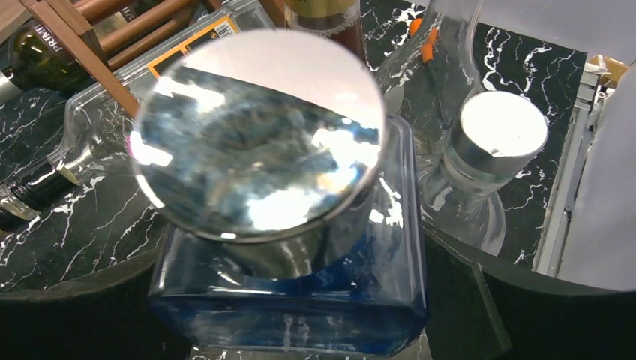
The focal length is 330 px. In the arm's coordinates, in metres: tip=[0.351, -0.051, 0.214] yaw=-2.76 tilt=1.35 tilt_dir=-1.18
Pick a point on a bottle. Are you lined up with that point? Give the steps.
Bottle: at (274, 165)
Spot straight below the gripper: (322, 293)
Error right in the picture ≈ -0.002 m
Error up in the picture ≈ -0.028 m, ignoring height (the point only appears above the landing spot because of the viewpoint)
Picture right, in the arm's axes = (cos(yaw), sin(yaw)) = (cos(-2.76), sin(-2.76)) = (-0.928, -0.372)
Picture up, in the arm's axes = (-sin(yaw), cos(yaw)) = (0.372, -0.928)
Move = error right · picture right + error up · picture up = -0.002 · (-0.928, -0.372) + (-0.028) · (0.372, -0.928) = (-0.009, 0.027) m
Target = tip + move = (0.351, -0.051) + (-0.009, 0.027) = (0.342, -0.024) m
Length of the move = √((-0.009)² + 0.027²) = 0.028 m
Lined up (within 0.02 m)? 0.028 ≥ 0.02, so no
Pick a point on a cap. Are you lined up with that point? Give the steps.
Cap: at (499, 129)
Spot straight below the gripper: (322, 293)
Error right in the picture ≈ 0.072 m
Error up in the picture ≈ 0.023 m
Picture right, in the arm's axes = (cos(yaw), sin(yaw)) = (cos(-2.76), sin(-2.76)) = (-0.928, -0.372)
Picture up, in the arm's axes = (-sin(yaw), cos(yaw)) = (0.372, -0.928)
Move = error right · picture right + error up · picture up = 0.072 · (-0.928, -0.372) + 0.023 · (0.372, -0.928) = (-0.058, -0.048) m
Target = tip + move = (0.351, -0.051) + (-0.058, -0.048) = (0.293, -0.099) m
Length of the move = √((-0.058)² + (-0.048)²) = 0.075 m
Lined up (within 0.02 m)? 0.075 ≥ 0.02, so no
